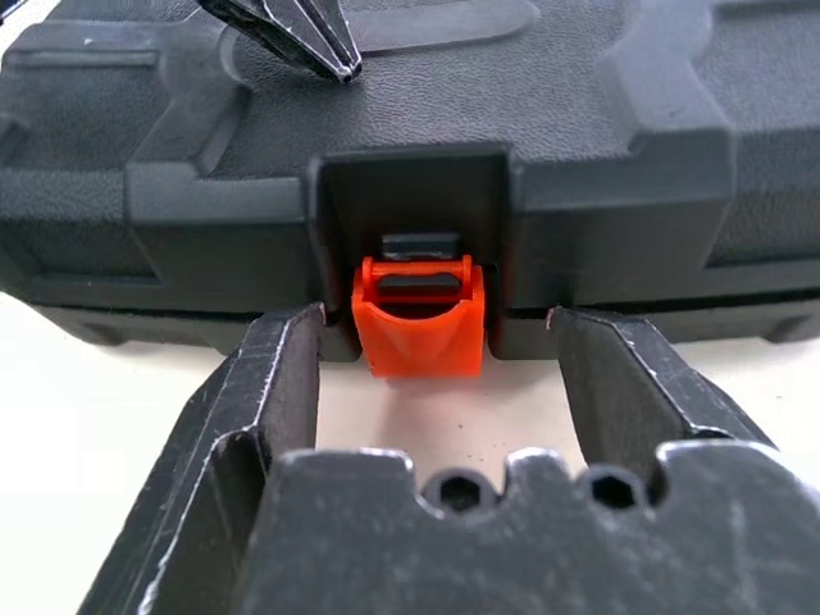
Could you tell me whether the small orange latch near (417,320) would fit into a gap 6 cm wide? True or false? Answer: true
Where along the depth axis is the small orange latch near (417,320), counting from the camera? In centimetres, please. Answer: Its depth is about 9.9 cm.
